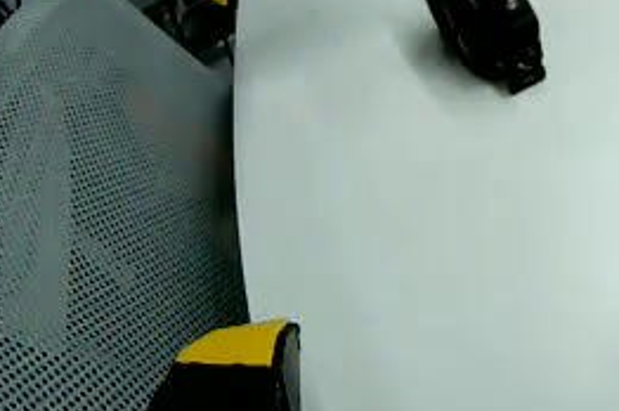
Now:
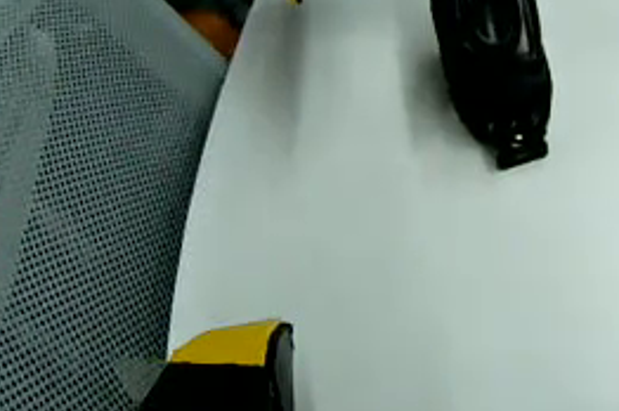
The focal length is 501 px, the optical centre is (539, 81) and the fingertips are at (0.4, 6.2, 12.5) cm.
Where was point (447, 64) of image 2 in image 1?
[446, 30]
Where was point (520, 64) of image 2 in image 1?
[511, 12]
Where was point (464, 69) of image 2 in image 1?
[470, 20]
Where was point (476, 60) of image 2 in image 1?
[475, 14]
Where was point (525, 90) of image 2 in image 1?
[518, 31]
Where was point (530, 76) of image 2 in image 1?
[519, 20]
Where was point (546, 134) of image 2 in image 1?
[542, 60]
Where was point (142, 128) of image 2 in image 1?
[165, 154]
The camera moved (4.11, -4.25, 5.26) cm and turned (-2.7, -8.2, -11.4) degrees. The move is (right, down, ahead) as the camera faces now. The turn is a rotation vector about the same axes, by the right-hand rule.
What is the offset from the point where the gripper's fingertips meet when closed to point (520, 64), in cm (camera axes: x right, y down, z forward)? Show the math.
In image 1: (511, 12)
Lens distortion: small
Corrected for the turn = (511, 12) rotated by (2.7, 8.2, 11.4) degrees = (599, -10)
Shift in x = 599 - 520 = 79 px
Pixels from centre = 599 - 539 = 60 px
Depth = (focal length * move right - pixels from centre * move ahead) / shift = (501 * 4.11 - 60 * 5.26) / 79 = (2059.11 - 315.6) / 79 = 1743.51 / 79 = 22.1 cm
Right of the camera = (x - centre x) * depth / focal length = (520 - 539) * 22.1 / 501 = -0.8 cm
Down from the camera = (y - centre y) * depth / focal length = (64 - 81) * 22.1 / 501 = -0.7 cm
From the fingertips = (right, down, depth) - fingertips = (-0.8, -0.7, 22.1) - (0.4, 6.2, 12.5) = (-1.2, -6.9, 9.6) cm
Between the fingers? no
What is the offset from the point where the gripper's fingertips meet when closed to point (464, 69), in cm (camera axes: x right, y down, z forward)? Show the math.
In image 1: (470, 20)
Lens distortion: small
Corrected for the turn = (470, 20) rotated by (2.7, 8.2, 11.4) degrees = (557, -9)
Shift in x = 557 - 464 = 93 px
Pixels from centre = 557 - 539 = 18 px
Depth = (focal length * move right - pixels from centre * move ahead) / shift = (501 * 4.11 - 18 * 5.26) / 93 = (2059.11 - 94.68) / 93 = 1964.43 / 93 = 21.1 cm
Right of the camera = (x - centre x) * depth / focal length = (464 - 539) * 21.1 / 501 = -3.2 cm
Down from the camera = (y - centre y) * depth / focal length = (69 - 81) * 21.1 / 501 = -0.5 cm
From the fingertips = (right, down, depth) - fingertips = (-3.2, -0.5, 21.1) - (0.4, 6.2, 12.5) = (-3.6, -6.7, 8.6) cm
Between the fingers? no
